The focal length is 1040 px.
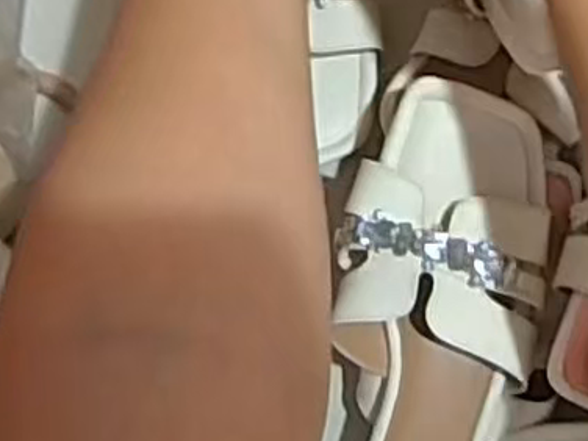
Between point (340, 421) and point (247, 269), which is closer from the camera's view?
point (247, 269)

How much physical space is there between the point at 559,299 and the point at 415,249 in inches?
2.95

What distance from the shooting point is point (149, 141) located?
0.257 meters

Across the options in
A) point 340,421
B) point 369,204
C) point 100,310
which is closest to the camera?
point 100,310

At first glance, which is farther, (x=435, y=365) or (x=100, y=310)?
(x=435, y=365)

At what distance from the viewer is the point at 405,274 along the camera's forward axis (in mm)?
458

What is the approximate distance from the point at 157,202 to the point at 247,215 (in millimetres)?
22

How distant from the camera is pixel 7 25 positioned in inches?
18.56

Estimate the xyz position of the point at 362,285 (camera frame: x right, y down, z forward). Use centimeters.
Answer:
(3.0, 2.9, 46.2)

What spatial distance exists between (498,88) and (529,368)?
0.442ft

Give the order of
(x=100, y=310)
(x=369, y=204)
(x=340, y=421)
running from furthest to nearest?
(x=340, y=421) → (x=369, y=204) → (x=100, y=310)

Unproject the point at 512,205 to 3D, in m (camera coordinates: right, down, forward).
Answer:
(0.102, -0.007, 0.478)

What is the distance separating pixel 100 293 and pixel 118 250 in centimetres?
1.2

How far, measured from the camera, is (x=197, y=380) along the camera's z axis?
221mm

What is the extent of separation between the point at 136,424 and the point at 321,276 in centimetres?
7.2

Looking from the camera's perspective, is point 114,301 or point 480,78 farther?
point 480,78

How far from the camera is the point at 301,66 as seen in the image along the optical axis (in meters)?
0.314

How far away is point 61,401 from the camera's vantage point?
0.212 meters

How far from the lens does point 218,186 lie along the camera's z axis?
0.257 m

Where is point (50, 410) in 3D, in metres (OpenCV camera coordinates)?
(-0.047, 0.037, 0.211)

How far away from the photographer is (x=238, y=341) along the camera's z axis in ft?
0.760

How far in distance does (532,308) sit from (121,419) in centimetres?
30.6

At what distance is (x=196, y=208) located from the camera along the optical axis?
25.1 centimetres
